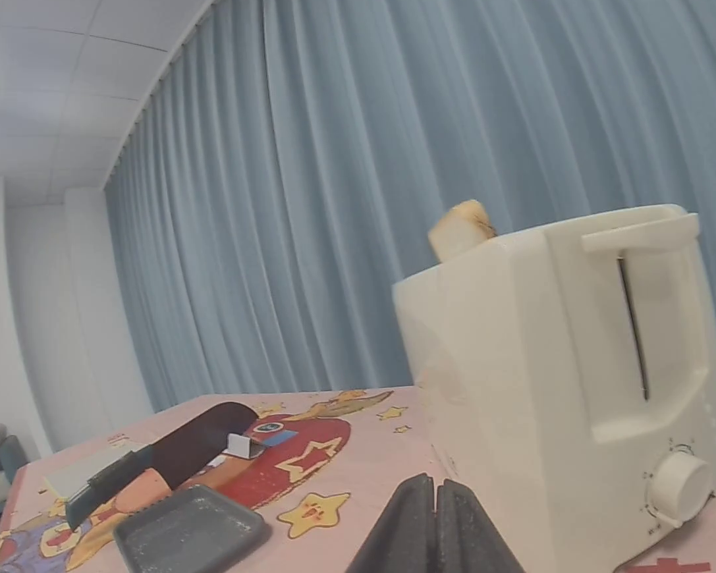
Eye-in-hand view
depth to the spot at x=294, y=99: 1289 millimeters
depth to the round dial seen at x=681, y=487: 81 millimeters
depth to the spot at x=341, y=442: 378 millimeters
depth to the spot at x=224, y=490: 328 millimeters
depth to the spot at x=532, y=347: 104 millimeters
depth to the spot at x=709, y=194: 498 millimeters
